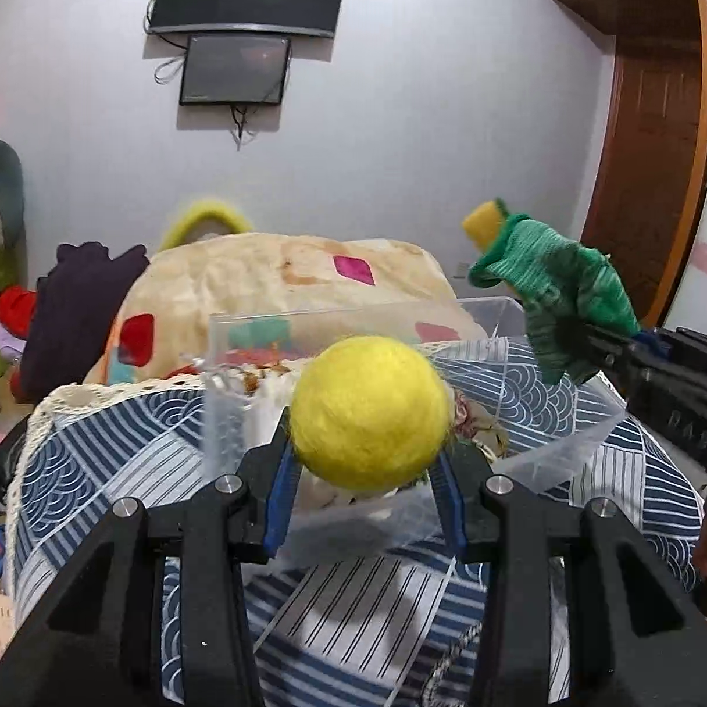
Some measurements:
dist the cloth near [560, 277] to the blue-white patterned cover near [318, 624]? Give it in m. 0.22 meters
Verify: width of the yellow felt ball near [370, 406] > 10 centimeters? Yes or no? no
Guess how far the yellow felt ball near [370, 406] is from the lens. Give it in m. 0.09 meters
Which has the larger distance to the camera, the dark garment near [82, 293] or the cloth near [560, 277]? the dark garment
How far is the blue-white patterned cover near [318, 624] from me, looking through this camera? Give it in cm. 14 centimeters
